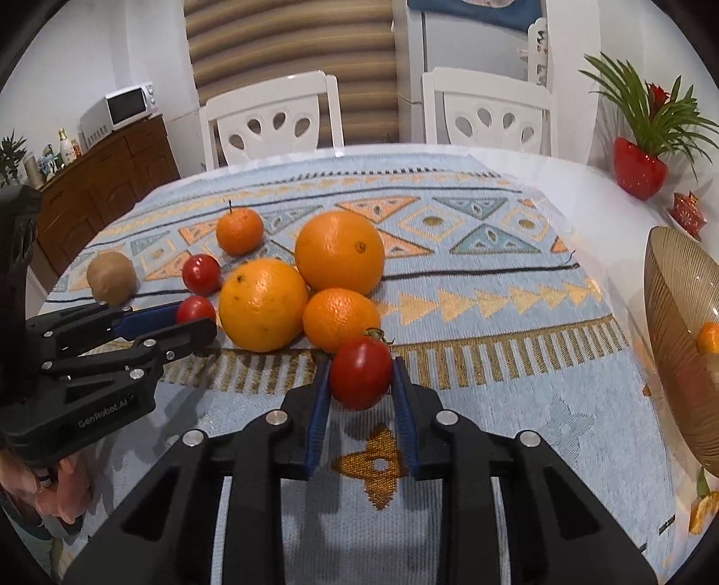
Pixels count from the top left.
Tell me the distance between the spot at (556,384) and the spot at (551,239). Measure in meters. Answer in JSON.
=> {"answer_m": 0.154}
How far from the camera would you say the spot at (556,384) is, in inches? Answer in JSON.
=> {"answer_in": 5.0}
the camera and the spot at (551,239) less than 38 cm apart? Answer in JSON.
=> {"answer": true}
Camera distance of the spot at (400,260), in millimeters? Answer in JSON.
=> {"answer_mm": 210}
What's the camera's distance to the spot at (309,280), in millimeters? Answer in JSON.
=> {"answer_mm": 162}
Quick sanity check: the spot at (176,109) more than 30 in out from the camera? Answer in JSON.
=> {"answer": true}
